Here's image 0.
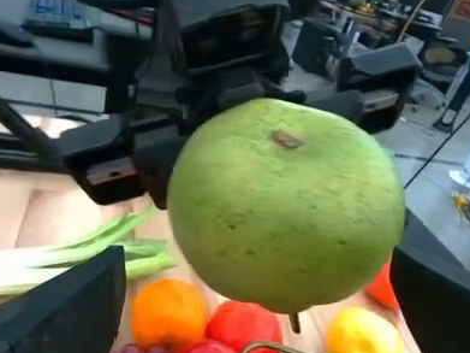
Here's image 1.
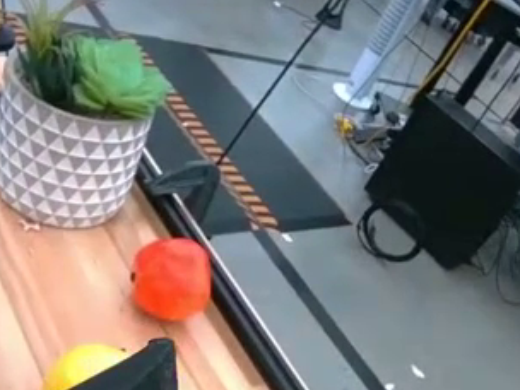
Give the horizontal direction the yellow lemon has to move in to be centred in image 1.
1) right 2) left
1)
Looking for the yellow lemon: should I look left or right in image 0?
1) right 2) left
1)
